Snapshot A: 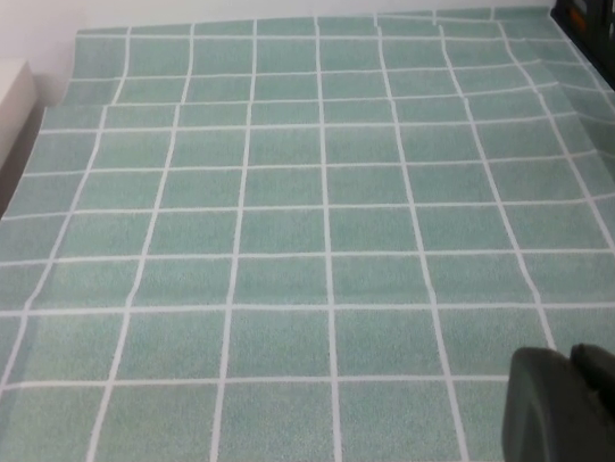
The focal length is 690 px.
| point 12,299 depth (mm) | 348 |
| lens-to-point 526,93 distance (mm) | 483 |
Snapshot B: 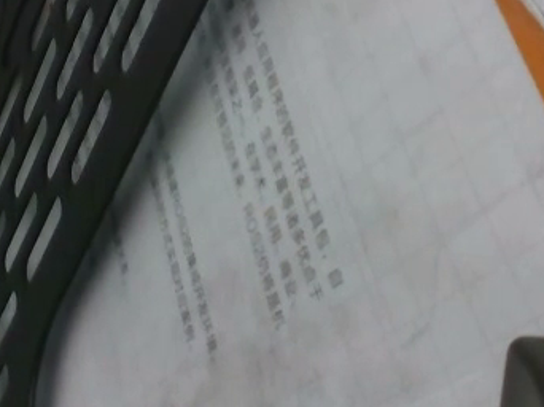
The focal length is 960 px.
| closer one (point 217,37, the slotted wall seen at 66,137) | point 217,37 |
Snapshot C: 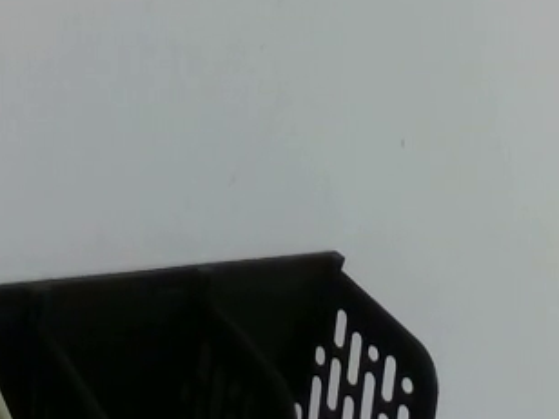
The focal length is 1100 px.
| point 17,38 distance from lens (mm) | 474 |
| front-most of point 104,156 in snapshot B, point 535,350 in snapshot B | point 535,350 in snapshot B |
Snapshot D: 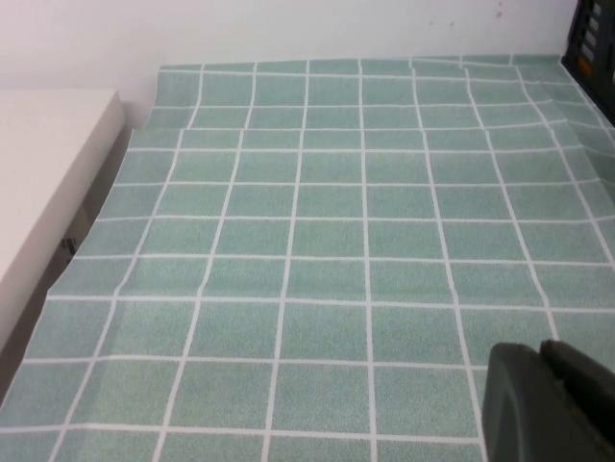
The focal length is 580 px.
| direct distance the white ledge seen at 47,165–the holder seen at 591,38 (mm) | 474 |
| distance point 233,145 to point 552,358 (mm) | 394 |
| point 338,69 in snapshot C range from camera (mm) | 565 |
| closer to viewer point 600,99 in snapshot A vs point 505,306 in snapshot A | point 505,306 in snapshot A |
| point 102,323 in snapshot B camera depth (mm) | 234 |
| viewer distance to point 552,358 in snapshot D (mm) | 105 |
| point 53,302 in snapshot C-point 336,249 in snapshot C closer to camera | point 53,302 in snapshot C |
